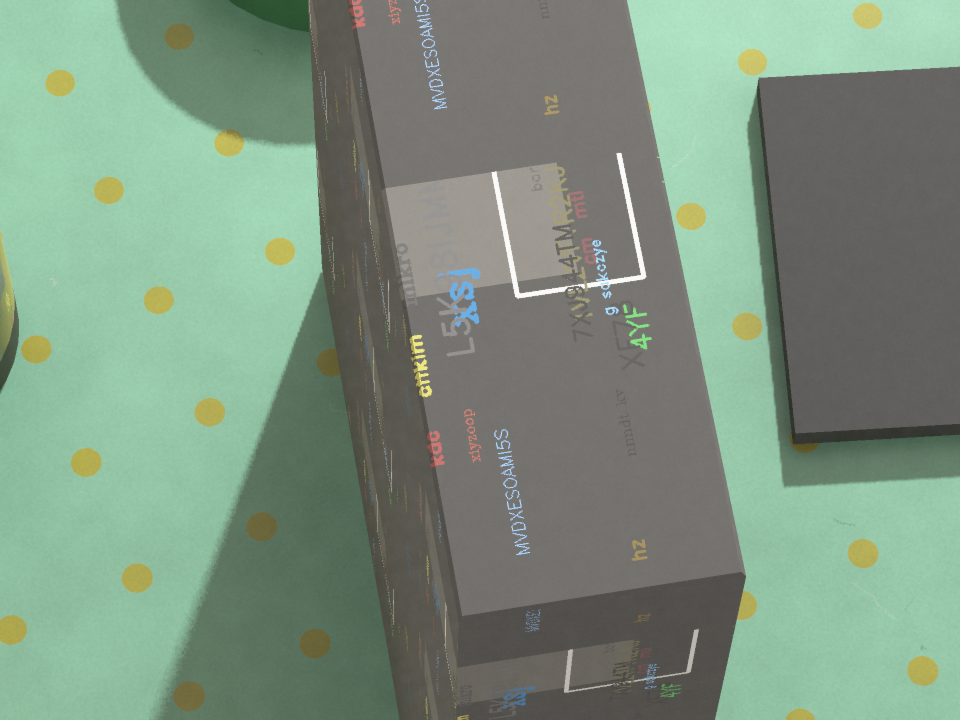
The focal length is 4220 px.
**Question:** How far does the spot at (x=286, y=19) lie from the point of view of this shot? (Unit: mm)
**Answer:** About 1150 mm

**Question:** Would the spot at (x=934, y=289) be more than 1800 mm from the camera in this shot?
**Answer:** No

**Question:** How distant is the spot at (x=682, y=577) from the spot at (x=934, y=289)? (Unit: mm)
**Answer:** About 350 mm

**Question:** If I drew a straight line from the spot at (x=437, y=386) to the spot at (x=286, y=19), how long would it be? (Unit: mm)
**Answer:** About 368 mm

**Question:** Give me the depth of the spot at (x=74, y=220). (Unit: mm)
**Answer:** About 1131 mm

**Question:** What's the as-the-crow-flies distance from the spot at (x=363, y=316) to the spot at (x=74, y=220)? (Unit: mm)
**Answer:** About 200 mm

**Question:** Please report the distance between the lens and the spot at (x=363, y=316). (Unit: mm)
**Answer:** About 952 mm

